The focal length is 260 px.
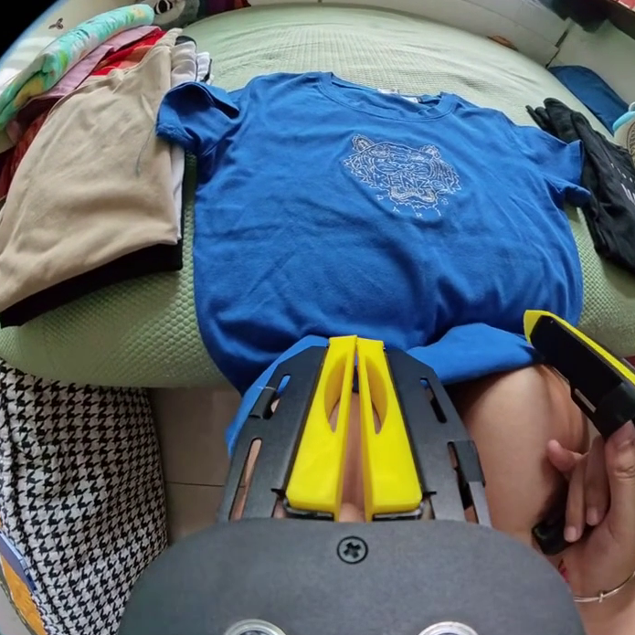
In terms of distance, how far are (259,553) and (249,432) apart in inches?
1.57

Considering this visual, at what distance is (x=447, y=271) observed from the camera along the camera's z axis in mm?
211

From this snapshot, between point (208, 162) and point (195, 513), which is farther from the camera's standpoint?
point (195, 513)

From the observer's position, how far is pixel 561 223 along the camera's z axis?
22.8cm

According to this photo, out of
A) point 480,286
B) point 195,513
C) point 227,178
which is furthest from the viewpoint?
point 195,513

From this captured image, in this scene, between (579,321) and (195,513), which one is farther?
(195,513)

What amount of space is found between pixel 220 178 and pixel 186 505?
750mm

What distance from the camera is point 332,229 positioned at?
0.754 feet

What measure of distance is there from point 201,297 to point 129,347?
9.8cm

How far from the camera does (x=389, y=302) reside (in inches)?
8.52

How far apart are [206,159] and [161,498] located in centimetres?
72.5

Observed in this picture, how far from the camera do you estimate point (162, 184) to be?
0.645 feet

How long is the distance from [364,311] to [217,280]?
0.433 feet

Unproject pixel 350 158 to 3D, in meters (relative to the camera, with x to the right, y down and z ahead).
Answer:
(0.030, -0.174, 0.253)

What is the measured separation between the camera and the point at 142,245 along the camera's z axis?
19.1 centimetres

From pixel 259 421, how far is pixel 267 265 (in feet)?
0.554

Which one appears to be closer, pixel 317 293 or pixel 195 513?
pixel 317 293

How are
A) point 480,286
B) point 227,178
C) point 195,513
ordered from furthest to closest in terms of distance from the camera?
point 195,513
point 227,178
point 480,286

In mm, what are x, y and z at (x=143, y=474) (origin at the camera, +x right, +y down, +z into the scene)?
(-435, 348, 465)

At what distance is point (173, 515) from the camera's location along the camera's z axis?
0.520 m

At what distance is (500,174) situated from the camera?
0.824ft

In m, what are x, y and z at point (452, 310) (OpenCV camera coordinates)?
(0.122, -0.010, 0.213)

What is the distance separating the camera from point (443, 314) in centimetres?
21.4
